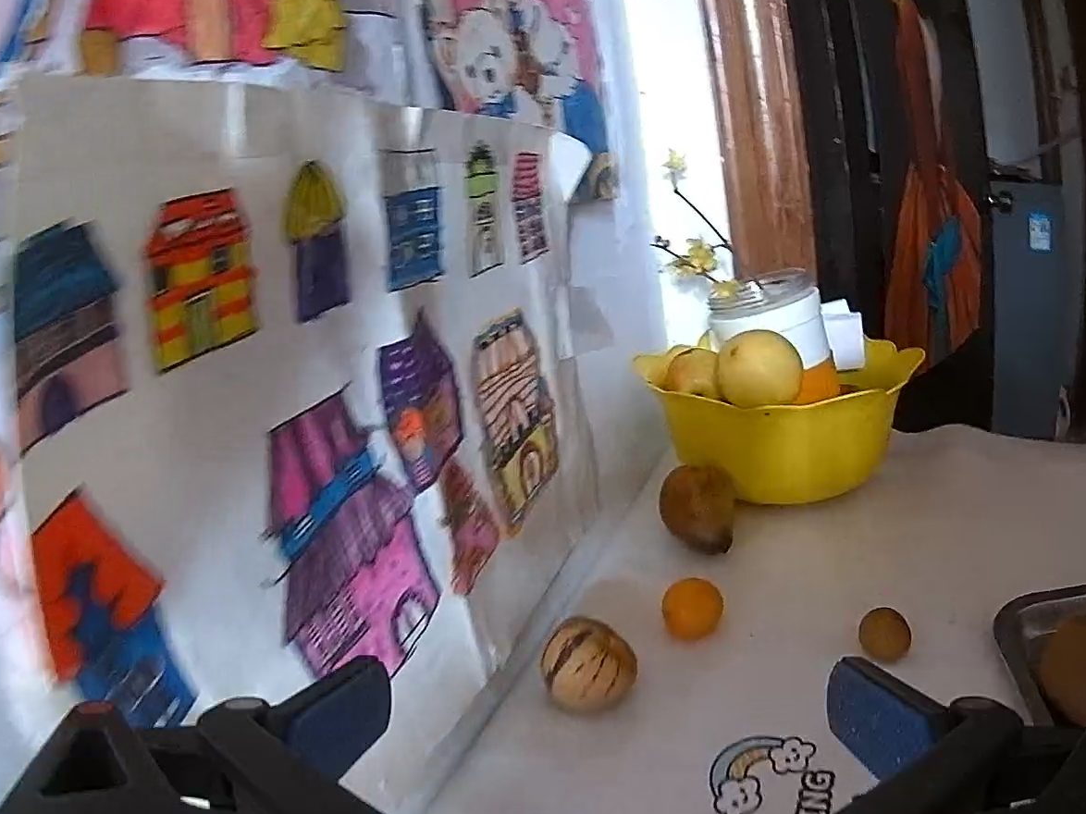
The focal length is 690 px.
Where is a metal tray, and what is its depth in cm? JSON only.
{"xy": [1020, 633], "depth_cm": 31.7}
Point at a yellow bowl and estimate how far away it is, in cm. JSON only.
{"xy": [779, 453], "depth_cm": 44.9}
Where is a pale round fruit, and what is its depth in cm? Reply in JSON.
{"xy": [589, 666], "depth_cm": 31.6}
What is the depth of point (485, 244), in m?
0.319
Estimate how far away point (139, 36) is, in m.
0.128
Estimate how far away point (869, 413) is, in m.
0.441
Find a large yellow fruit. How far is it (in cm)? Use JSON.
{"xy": [758, 370], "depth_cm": 41.2}
